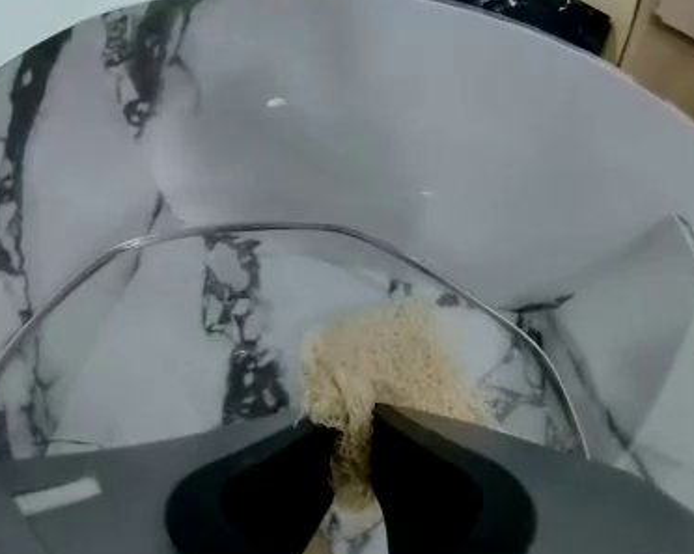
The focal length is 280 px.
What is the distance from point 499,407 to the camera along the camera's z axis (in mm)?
163

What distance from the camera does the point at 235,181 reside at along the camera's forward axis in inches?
6.52

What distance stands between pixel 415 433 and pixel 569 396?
0.461 feet

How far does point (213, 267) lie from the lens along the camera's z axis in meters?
0.200

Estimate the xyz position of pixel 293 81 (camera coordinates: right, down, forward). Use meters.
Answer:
(-0.023, -0.082, 0.104)

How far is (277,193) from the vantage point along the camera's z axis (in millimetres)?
166

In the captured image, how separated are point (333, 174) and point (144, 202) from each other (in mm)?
147

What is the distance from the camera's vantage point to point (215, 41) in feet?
0.310

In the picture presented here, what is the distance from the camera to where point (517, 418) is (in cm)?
15.9

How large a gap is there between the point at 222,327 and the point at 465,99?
0.183 metres

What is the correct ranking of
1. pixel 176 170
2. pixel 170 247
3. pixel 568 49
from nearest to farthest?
pixel 568 49 → pixel 176 170 → pixel 170 247

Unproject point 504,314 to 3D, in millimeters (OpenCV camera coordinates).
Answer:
(122, 29, 200)

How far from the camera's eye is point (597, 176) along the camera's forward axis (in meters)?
0.094

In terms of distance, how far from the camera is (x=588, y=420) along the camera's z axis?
0.394ft

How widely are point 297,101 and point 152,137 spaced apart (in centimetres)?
10.9

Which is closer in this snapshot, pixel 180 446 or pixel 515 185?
pixel 180 446

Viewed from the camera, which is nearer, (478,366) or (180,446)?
(180,446)
